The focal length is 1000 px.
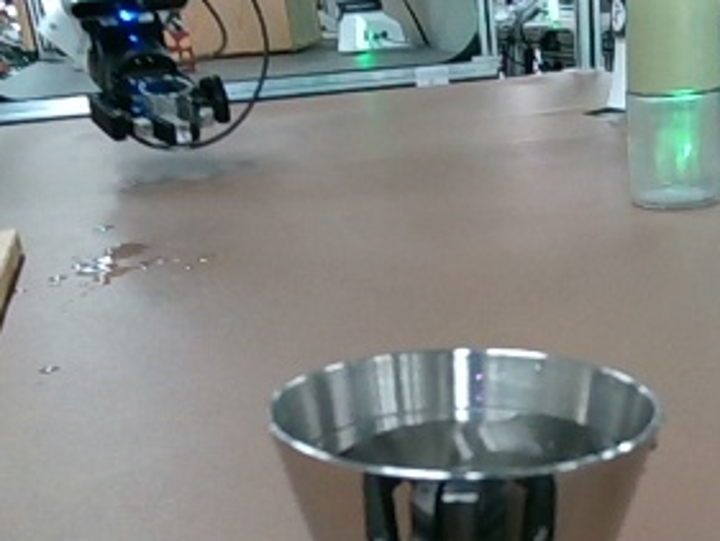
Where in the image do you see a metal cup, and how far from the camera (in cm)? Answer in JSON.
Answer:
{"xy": [465, 508], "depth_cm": 9.4}

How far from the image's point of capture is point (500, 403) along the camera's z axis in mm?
128

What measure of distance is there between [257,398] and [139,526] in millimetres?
113

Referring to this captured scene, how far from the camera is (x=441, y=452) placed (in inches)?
4.94

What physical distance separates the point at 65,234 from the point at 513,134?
0.530 m

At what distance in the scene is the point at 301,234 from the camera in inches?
30.06

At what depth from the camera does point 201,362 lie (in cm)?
50.4

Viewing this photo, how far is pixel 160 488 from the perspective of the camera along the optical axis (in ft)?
1.213

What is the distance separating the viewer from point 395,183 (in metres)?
0.932

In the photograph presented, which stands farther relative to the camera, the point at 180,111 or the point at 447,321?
the point at 180,111

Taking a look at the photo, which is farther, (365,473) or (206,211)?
(206,211)

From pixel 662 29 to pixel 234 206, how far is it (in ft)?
1.289

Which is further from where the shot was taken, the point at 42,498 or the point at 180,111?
the point at 180,111

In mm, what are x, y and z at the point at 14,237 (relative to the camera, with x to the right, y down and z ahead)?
(-242, -21, 767)

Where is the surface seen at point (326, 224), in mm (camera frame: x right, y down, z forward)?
(-23, -34, 785)

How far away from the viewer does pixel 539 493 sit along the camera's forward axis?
94 millimetres

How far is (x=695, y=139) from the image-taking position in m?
0.701

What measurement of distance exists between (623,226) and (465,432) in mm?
579
